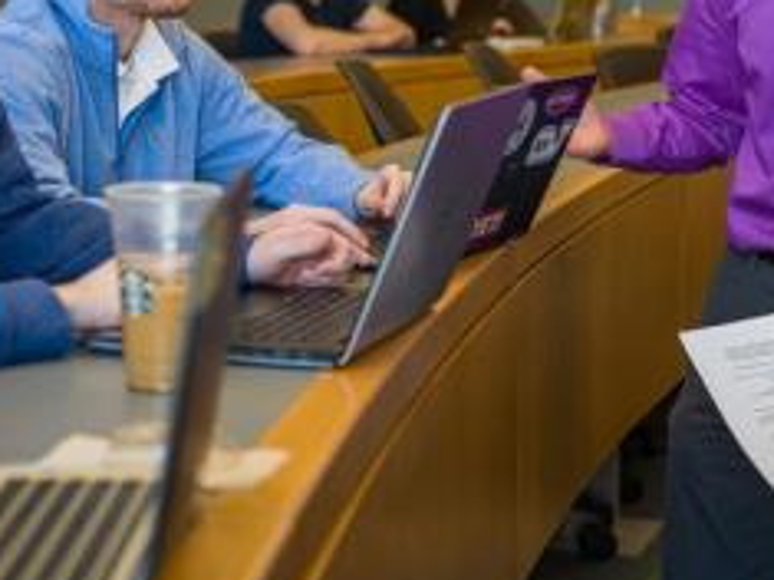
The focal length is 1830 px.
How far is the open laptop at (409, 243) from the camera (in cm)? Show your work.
Opposite edges: (232, 362), (527, 91)
Actual size ≈ 40.5 cm
Apparent size = √((527 - 232)² + (362 - 91)²) = 401 px
Depth = focal length × actual size / apparent size = 1830 × 40.5 / 401 = 184.8 cm
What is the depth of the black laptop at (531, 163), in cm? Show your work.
Opposite edges: (565, 76), (485, 250)
Actual size ≈ 23.8 cm
Apparent size = √((565 - 485)² + (250 - 76)²) = 192 px
Depth = focal length × actual size / apparent size = 1830 × 23.8 / 192 = 226.8 cm
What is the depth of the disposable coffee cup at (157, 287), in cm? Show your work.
Opposite edges: (163, 182), (163, 393)
Actual size ≈ 17.8 cm
Apparent size = 393 - 182 = 211 px
Depth = focal length × actual size / apparent size = 1830 × 17.8 / 211 = 154.4 cm
